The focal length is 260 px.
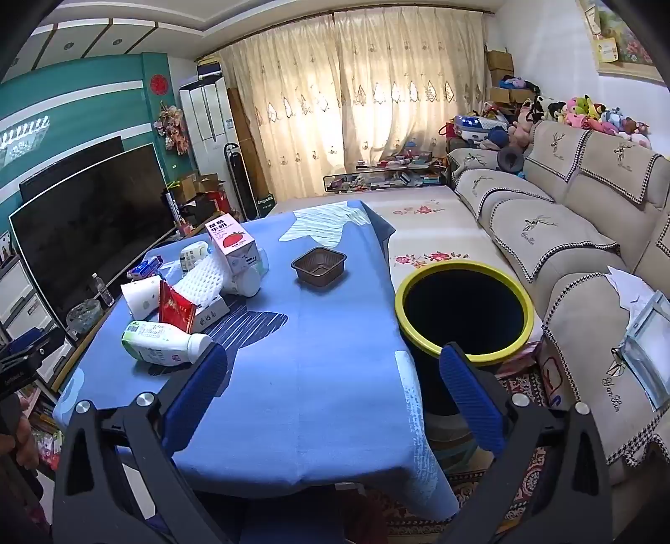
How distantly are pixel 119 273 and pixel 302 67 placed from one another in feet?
8.821

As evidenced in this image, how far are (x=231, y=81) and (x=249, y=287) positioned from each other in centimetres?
309.9

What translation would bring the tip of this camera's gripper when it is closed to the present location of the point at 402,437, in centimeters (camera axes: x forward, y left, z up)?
(5.5, -5.9, -10.5)

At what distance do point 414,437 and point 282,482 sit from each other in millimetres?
121

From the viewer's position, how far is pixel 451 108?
7.057ft

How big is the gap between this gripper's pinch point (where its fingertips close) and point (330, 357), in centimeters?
15.6

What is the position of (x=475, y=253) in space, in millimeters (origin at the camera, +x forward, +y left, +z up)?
(1253, -783, 113)

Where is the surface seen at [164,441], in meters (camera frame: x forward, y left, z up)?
(0.052, 0.050, -0.050)

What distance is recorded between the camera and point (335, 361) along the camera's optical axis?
0.269m

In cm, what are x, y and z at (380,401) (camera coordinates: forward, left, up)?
(21.9, -4.5, -12.0)

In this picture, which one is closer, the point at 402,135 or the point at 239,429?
the point at 239,429

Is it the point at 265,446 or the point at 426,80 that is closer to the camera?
the point at 265,446

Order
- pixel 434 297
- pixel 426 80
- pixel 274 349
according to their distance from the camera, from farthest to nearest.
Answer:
1. pixel 426 80
2. pixel 434 297
3. pixel 274 349

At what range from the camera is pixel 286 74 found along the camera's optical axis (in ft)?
7.208

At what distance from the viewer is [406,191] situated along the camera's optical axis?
225.5 cm

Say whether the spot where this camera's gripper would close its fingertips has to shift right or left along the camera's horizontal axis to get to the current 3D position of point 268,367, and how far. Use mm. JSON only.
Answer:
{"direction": "left", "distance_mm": 75}

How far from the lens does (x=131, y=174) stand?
4.842 ft

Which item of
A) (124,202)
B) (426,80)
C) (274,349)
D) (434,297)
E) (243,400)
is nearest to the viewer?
(243,400)

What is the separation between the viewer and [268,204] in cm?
282.3

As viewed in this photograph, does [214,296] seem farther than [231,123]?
No

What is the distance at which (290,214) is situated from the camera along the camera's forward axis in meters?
0.610

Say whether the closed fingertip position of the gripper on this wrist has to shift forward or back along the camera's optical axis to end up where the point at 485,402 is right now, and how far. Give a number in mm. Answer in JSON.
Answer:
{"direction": "back", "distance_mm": 63}

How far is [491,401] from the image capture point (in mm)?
64

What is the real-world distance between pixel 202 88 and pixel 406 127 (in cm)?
224.4

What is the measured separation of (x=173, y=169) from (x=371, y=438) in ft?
9.310

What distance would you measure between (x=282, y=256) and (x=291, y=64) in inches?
111.60

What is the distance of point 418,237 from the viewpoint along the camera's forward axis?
1507 mm
